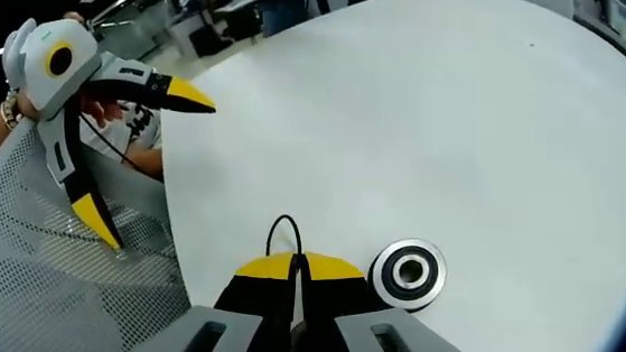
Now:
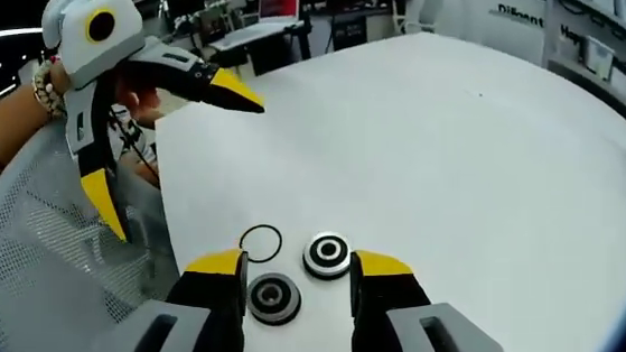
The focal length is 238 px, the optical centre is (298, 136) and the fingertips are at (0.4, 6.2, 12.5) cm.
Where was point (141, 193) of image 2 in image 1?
[139, 190]
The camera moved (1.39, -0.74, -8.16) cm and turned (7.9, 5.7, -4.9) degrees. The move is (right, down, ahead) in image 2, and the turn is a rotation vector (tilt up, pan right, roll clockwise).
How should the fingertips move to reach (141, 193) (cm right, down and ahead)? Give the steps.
In image 1: (139, 190)
Lens distortion: large, but it mostly cancels out here
Without the rotation = (139, 190) rotated by (-7.9, -5.7, 4.9) degrees = (88, 215)
Shift in x = 88 − 141 = -53 px
Pixels from centre = 88 − 298 = -210 px
Depth = (focal length × move right − pixels from centre × move ahead) / shift = (238 × 1.39 − (-210) × (-8.16)) / (-53) = (330.82 − 1713.6) / (-53) = -1382.78 / (-53) = 26.1 cm
Right of the camera ≈ -21.0 cm
Down from the camera ≈ 7.6 cm
Offset = (right, down, depth) − fingertips = (-21.0, 7.6, 26.1) − (0.4, 6.2, 12.5) = (-21.4, 1.4, 13.6) cm
Between the fingers? no
